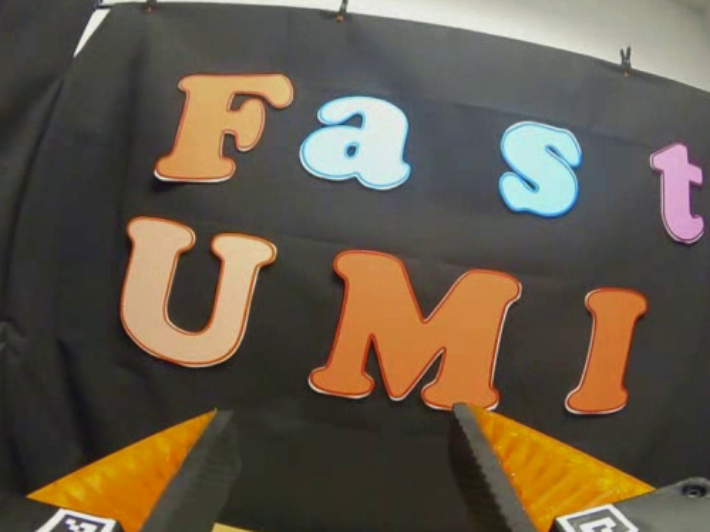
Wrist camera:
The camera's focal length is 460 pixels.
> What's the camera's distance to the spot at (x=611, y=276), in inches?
Around 30.4 in.
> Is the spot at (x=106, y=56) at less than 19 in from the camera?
No.
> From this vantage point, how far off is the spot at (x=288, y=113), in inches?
Around 34.1 in.
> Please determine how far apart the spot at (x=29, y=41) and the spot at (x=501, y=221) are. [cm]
Around 111.7 cm.
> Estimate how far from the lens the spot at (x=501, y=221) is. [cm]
Around 80.0 cm.
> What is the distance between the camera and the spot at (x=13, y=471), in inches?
Around 27.0 in.
